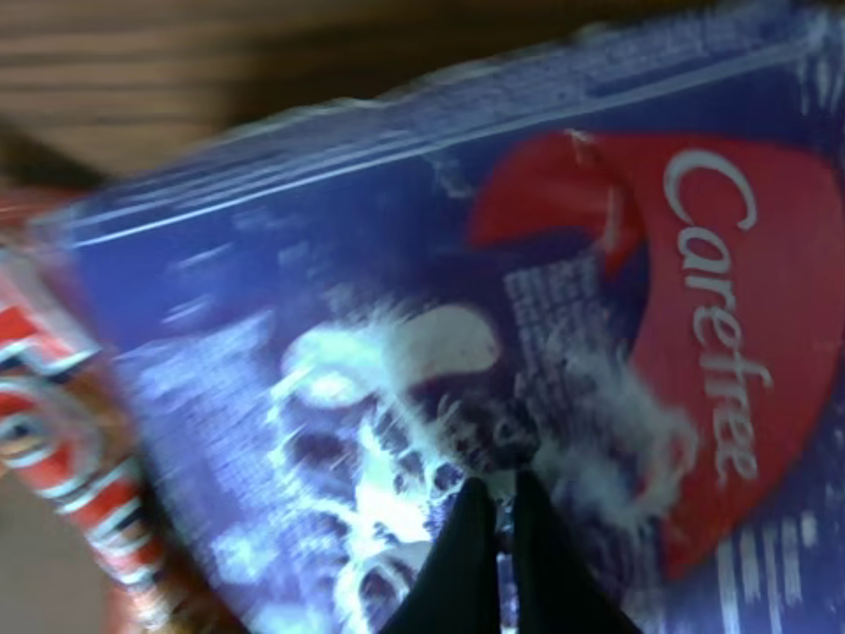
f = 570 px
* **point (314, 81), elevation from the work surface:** 0 millimetres
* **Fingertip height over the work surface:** 51 millimetres
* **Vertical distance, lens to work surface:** 124 millimetres
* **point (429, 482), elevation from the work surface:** 50 millimetres
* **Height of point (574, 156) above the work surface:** 37 millimetres
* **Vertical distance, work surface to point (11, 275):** 24 millimetres
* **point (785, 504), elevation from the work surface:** 44 millimetres
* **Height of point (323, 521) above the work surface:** 51 millimetres
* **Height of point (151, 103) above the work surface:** 0 millimetres
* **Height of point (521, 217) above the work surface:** 40 millimetres
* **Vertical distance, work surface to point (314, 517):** 51 millimetres
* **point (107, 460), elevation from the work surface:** 28 millimetres
